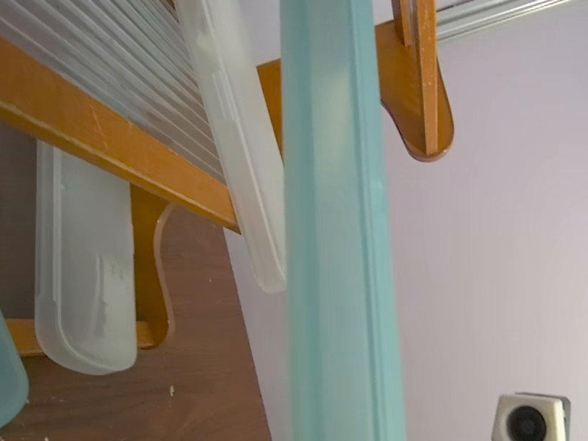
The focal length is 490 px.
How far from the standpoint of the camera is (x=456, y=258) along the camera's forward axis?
653 millimetres

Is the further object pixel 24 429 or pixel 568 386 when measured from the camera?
pixel 568 386

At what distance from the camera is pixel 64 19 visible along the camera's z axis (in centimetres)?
20.9

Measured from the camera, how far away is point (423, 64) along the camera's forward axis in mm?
269

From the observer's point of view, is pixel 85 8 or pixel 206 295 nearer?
pixel 85 8

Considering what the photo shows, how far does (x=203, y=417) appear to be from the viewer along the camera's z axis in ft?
1.695

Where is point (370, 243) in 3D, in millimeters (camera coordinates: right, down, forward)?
(15, 5, 92)

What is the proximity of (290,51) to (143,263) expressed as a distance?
1.216ft

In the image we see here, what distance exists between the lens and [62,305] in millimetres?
333

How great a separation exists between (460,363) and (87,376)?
1.507ft

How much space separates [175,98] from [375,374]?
0.740 feet

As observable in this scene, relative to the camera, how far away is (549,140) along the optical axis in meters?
0.635

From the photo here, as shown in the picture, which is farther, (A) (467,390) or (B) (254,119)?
(A) (467,390)

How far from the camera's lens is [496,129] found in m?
0.660

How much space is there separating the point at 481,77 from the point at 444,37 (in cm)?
7.2

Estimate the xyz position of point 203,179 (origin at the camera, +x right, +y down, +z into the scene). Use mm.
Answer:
(-45, -18, 281)

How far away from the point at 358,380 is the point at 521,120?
0.660 metres

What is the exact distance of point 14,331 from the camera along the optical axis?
1.020 ft

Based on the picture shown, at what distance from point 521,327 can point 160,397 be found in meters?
0.457

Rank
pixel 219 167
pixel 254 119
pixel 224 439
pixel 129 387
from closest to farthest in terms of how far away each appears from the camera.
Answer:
pixel 219 167 < pixel 254 119 < pixel 129 387 < pixel 224 439

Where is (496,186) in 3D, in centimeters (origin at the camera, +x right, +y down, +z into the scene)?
(28.0, -4.3, 65.0)

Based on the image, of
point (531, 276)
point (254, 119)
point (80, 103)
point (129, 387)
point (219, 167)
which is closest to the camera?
point (80, 103)

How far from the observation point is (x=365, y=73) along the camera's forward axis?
0.108 metres
